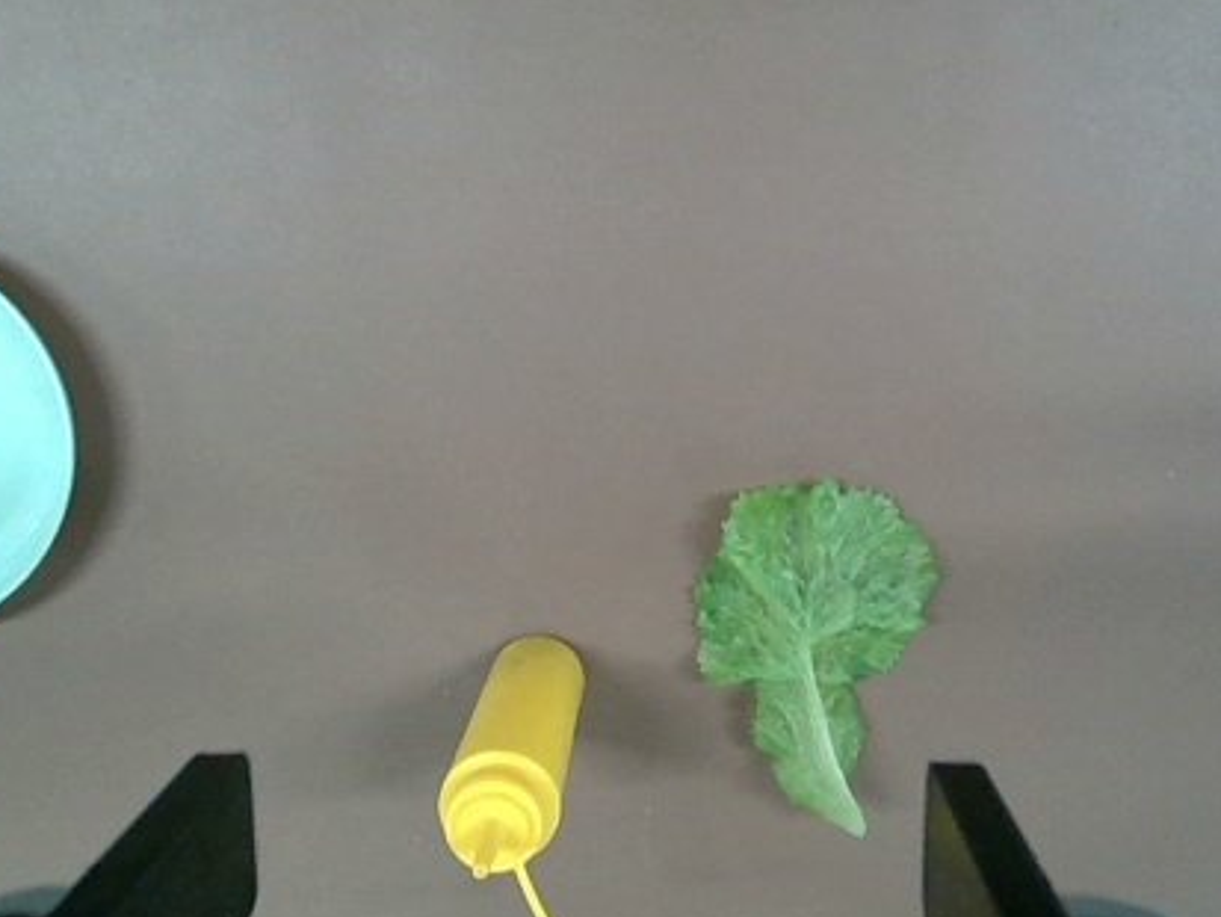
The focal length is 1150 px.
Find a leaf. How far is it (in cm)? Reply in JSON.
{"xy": [823, 575], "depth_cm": 55.2}
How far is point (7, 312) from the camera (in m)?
0.535
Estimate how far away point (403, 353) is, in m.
0.556
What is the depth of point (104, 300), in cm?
55.4
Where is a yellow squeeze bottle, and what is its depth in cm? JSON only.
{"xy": [501, 797], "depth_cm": 43.0}
